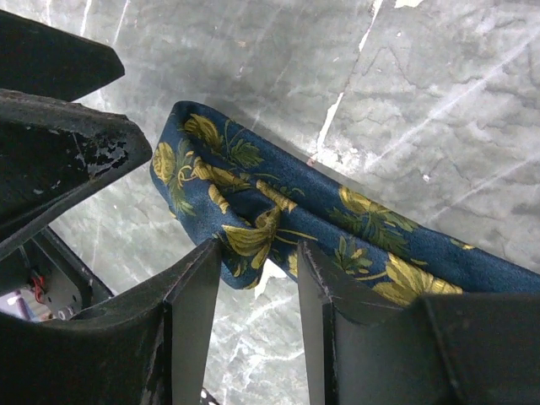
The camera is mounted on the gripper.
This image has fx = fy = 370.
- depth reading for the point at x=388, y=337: 4.2 cm
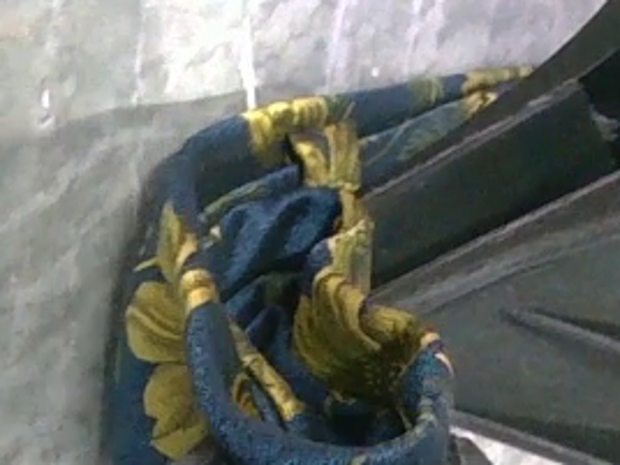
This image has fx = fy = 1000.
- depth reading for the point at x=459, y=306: 16.2 cm
